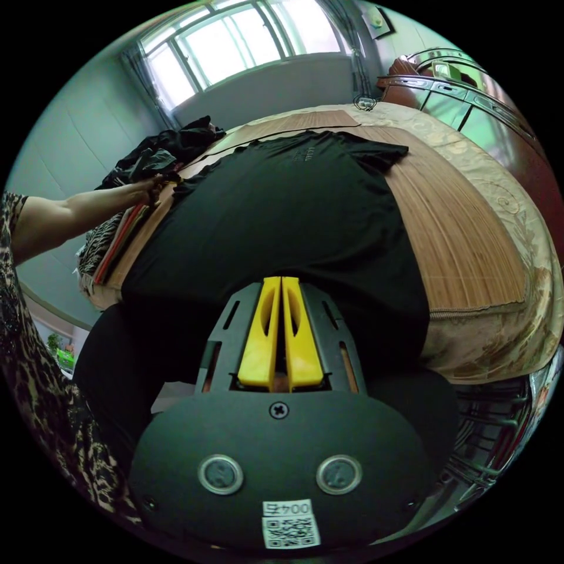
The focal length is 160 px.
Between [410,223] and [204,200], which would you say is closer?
[410,223]

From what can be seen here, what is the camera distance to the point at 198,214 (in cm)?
34.5

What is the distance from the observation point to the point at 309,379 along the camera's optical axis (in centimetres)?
5.8

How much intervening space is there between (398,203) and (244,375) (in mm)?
311

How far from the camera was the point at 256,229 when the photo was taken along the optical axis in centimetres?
25.2

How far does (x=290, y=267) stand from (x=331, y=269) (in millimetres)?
49

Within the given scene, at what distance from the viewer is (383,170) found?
267mm

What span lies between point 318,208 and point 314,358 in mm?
237

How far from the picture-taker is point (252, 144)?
0.547m

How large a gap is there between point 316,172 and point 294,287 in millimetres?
324

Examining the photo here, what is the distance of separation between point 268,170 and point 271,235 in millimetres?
261

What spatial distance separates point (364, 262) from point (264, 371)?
0.538 feet

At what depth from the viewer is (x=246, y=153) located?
0.502m

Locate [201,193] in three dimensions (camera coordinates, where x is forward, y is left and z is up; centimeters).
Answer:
(41.1, 24.8, 27.4)

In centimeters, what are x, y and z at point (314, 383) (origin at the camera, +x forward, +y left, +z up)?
(5.8, -1.2, -4.0)

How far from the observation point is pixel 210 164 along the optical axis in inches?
23.23

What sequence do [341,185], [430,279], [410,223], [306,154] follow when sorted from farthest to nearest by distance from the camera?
[306,154] > [341,185] > [410,223] > [430,279]

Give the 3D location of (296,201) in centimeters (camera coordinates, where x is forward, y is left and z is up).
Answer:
(26.4, -2.2, 14.5)

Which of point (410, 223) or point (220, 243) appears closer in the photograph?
point (410, 223)

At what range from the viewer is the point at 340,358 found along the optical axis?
0.214ft

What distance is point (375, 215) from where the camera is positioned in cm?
20.5

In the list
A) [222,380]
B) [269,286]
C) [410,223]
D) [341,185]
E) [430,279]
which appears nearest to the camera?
[222,380]

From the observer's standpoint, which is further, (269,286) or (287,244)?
(287,244)
